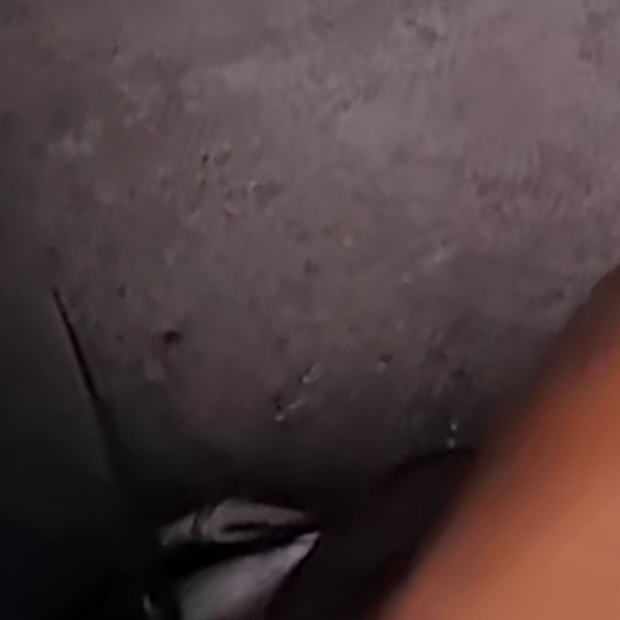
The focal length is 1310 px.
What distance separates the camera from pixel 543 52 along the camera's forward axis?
2.776ft

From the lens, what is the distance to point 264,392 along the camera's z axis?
810mm

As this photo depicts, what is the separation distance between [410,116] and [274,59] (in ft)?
0.33

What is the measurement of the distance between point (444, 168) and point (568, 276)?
0.344 feet

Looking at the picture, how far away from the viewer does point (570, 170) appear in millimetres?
820

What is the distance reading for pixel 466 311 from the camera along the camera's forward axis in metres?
0.82

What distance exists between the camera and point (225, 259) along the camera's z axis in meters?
0.83

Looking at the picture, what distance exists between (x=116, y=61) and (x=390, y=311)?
0.25 metres

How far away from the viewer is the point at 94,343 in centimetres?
82.4

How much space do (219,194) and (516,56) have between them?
21.6cm

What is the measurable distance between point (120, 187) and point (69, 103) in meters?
0.06

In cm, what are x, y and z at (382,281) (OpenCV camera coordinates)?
(4.5, -1.8, 81.7)

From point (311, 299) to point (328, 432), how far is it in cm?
8.5

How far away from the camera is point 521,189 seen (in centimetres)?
82.9

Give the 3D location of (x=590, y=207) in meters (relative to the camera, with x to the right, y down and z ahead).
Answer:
(0.176, -0.064, 0.813)

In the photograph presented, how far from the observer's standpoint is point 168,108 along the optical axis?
85.3cm

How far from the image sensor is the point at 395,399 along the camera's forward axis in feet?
2.72

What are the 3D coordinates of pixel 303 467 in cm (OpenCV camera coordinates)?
(-0.4, 9.3, 79.2)
